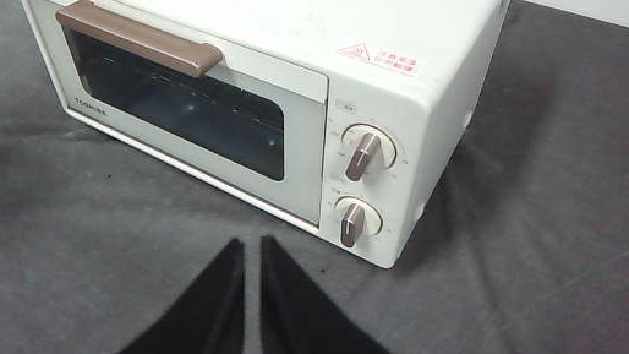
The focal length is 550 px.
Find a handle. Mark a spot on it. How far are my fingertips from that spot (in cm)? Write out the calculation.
Where the fingertips would meet: pixel (254, 255), depth ≈ 12.3 cm
Handle: pixel (192, 58), depth ≈ 37.5 cm
Forward = object depth − fingertip depth = 37.5 − 12.3 = 25.2 cm
Right of the fingertips ≈ -4.0 cm
Down from the fingertips ≈ -7.4 cm
Total distance = √(forward² + right² + down²) = √(25.2² + (-4.0)² + (-7.4)²) = 26.6 cm
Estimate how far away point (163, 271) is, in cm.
47.3
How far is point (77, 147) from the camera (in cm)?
58.2
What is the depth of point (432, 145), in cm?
36.6
